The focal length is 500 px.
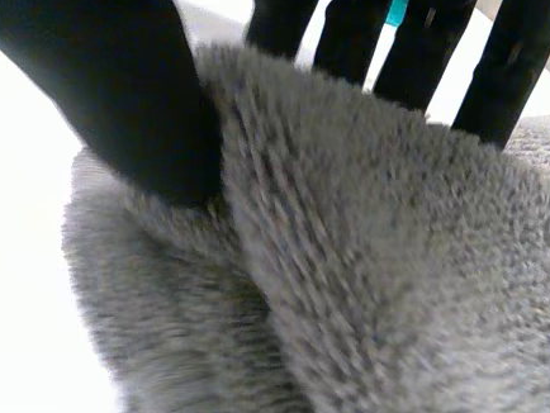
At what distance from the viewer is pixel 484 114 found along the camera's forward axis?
5.02 inches

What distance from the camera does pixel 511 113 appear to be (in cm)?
12.6

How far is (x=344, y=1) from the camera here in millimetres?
134

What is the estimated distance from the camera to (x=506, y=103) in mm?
125

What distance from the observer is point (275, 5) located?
13.7 centimetres
